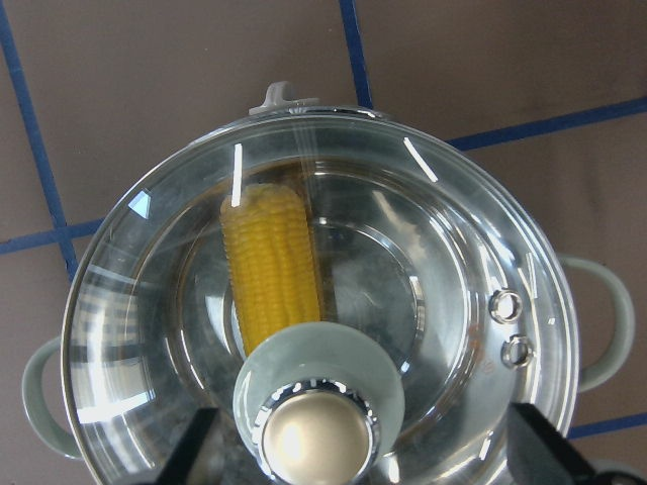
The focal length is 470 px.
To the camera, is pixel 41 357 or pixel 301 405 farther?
pixel 41 357

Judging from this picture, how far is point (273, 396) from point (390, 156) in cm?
11.8

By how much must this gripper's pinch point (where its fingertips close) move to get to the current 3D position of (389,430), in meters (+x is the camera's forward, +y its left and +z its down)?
(0.025, -0.013, 0.016)

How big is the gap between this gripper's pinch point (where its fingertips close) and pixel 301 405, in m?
0.021

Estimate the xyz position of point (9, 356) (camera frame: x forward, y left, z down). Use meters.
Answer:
(0.370, 0.255, 0.093)

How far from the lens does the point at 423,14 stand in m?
0.323

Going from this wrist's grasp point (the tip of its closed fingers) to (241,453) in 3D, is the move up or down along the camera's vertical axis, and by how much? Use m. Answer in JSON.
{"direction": "down", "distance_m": 0.066}

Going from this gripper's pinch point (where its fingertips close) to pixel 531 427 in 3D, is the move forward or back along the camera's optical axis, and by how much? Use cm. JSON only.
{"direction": "back", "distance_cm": 3.2}

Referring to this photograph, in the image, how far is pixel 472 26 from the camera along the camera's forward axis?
32.4 cm

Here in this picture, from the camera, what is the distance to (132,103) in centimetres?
33.8

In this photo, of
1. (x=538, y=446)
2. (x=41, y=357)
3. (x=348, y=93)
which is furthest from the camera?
(x=348, y=93)

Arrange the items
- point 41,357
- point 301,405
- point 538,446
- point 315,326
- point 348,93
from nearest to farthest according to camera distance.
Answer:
point 538,446 < point 301,405 < point 315,326 < point 41,357 < point 348,93

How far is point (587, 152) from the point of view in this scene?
33.4 centimetres

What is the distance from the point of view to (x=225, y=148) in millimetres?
214

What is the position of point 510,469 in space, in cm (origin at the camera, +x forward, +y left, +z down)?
(14.3, -5.5, 7.1)

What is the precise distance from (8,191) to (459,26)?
351mm

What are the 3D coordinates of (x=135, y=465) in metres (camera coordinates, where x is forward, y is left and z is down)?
(0.236, 0.098, 0.115)

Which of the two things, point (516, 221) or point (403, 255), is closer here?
point (516, 221)

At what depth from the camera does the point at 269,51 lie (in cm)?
33.0

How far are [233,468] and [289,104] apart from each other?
20.7 cm

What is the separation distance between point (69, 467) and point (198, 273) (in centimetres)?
24.8

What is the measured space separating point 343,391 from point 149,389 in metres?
0.133

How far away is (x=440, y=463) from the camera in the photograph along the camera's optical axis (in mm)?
260

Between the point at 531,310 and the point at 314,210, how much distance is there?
0.130 metres

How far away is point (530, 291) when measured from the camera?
0.728 feet

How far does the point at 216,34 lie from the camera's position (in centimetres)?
32.9

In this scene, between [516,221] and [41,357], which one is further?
[41,357]
